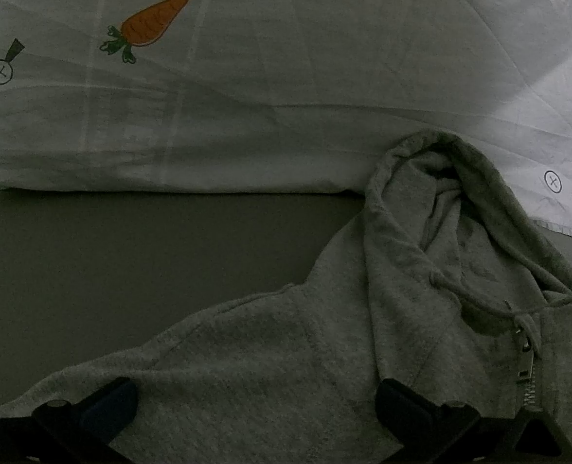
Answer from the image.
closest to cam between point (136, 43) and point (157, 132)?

Point (136, 43).

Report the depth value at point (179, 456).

10.7 cm.

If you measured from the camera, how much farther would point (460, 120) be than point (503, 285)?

8.1 cm.

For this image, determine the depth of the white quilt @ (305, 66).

23.8 cm.

